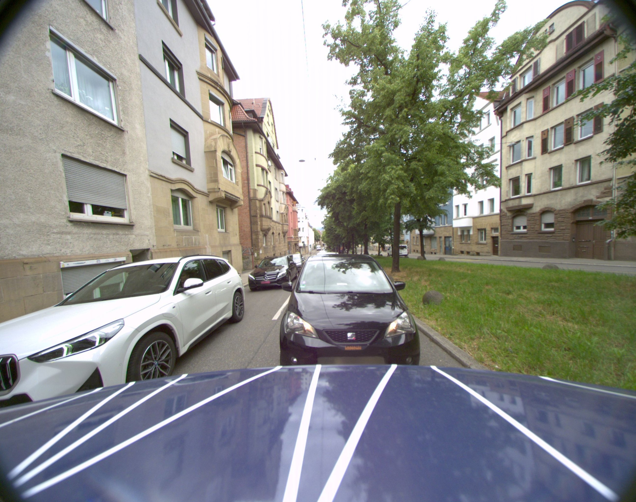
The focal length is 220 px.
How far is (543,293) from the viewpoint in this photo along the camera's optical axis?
5607 millimetres

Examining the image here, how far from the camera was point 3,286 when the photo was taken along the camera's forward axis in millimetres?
4551

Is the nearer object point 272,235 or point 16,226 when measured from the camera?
point 16,226

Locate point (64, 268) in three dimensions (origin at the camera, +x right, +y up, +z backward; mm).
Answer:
(-6422, -368, -5623)

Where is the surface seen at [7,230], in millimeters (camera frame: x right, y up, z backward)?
(-6563, 492, -4700)

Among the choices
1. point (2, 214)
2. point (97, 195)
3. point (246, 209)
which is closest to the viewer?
point (2, 214)

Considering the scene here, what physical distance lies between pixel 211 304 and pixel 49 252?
4.86 metres

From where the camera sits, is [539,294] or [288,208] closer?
[539,294]

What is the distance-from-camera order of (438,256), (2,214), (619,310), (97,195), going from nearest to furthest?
1. (619,310)
2. (2,214)
3. (97,195)
4. (438,256)

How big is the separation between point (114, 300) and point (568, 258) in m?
25.8

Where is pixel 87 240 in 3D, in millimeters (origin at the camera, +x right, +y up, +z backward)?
(-6499, 363, -6278)

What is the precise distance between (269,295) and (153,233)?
16.9ft

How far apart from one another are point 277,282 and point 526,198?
23.4m

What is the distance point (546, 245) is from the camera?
60.6ft

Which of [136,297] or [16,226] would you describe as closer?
[136,297]

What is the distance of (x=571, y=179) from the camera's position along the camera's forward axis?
16.4 meters

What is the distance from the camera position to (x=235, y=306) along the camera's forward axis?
5170mm

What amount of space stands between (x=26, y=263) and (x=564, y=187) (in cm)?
2827

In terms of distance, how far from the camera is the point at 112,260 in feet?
22.7

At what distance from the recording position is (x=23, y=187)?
4972 mm

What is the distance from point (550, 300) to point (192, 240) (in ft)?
43.7

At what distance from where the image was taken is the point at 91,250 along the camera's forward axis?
637cm

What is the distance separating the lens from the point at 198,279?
409 cm
